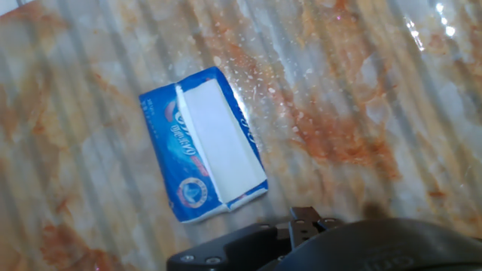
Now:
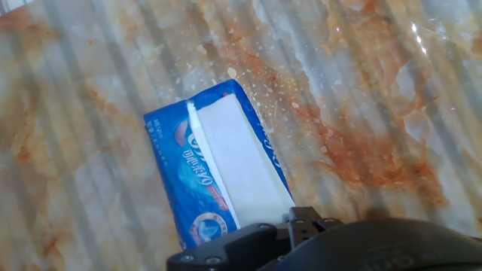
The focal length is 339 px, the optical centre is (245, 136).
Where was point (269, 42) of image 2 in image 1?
[250, 34]
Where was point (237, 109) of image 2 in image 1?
[218, 92]
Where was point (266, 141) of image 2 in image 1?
[242, 120]
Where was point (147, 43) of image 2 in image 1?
[145, 33]
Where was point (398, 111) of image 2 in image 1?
[360, 97]
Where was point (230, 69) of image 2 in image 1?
[215, 58]
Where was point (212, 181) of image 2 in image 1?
[195, 152]
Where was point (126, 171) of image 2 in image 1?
[125, 143]
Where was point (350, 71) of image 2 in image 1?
[321, 61]
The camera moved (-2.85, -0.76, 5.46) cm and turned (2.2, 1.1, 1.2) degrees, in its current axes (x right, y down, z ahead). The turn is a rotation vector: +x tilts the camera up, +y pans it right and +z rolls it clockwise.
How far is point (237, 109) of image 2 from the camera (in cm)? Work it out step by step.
Match in image 1: (218, 92)
Lens distortion: small
Without the rotation = (218, 92) rotated by (-2.2, -1.1, -1.2) degrees = (211, 106)
Disparity in x = 211 − 237 = -26 px
Pixels from centre = 211 − 245 = -34 px
Depth = (focal length × move right − pixels from centre × move ahead) ÷ disparity = (339 × (-2.85) − (-34) × 5.46) ÷ (-26) = (-966.15 − (-185.64)) ÷ (-26) = -780.51 ÷ (-26) = 30.0 cm
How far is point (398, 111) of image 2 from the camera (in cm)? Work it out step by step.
Match in image 1: (360, 97)
Lens distortion: small
Without the rotation = (360, 97) rotated by (-2.2, -1.1, -1.2) degrees = (352, 108)
Disparity in x = 352 − 398 = -46 px
Pixels from centre = 352 − 245 = 107 px
Depth = (focal length × move right − pixels from centre × move ahead) ÷ disparity = (339 × (-2.85) − 107 × 5.46) ÷ (-46) = (-966.15 − 584.22) ÷ (-46) = -1550.37 ÷ (-46) = 33.7 cm
